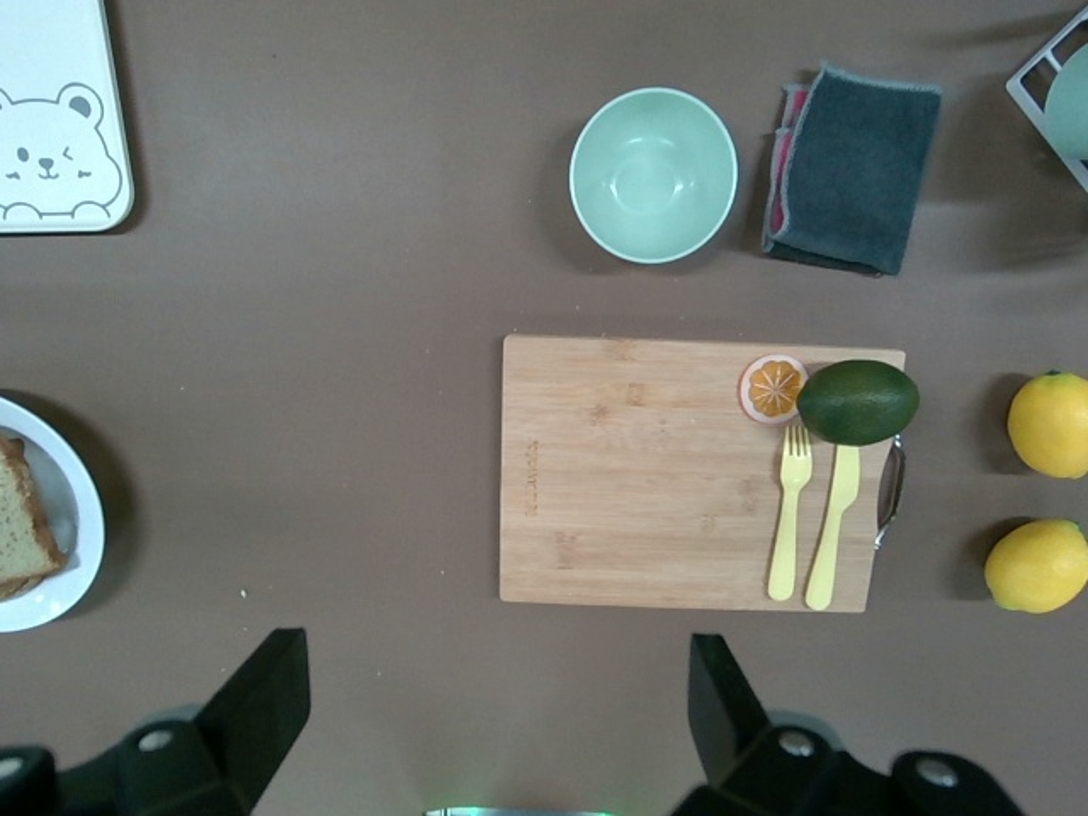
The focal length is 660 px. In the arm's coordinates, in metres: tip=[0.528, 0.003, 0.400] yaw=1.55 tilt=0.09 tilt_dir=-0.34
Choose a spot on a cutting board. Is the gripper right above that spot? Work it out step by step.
Cutting board: pixel (640, 502)
Where the gripper would land: (543, 388)
Error right in the picture ≈ 0.082 m
Error up in the picture ≈ -0.100 m
Picture right, in the arm's axes = (cos(yaw), sin(yaw)) = (cos(1.55), sin(1.55)) = (0.021, 1.000)
Picture up, in the arm's axes = (-sin(yaw), cos(yaw)) = (-1.000, 0.021)
Move = error right × picture right + error up × picture up = 0.082 × (0.021, 1.000) + (-0.100) × (-1.000, 0.021) = (0.102, 0.080) m
Goal = tip + move = (0.528, 0.003) + (0.102, 0.080) = (0.630, 0.083) m
Length of the move = √(0.102² + 0.080²) = 0.130 m
Lined up (within 0.02 m)? 0.130 ≥ 0.02, so no
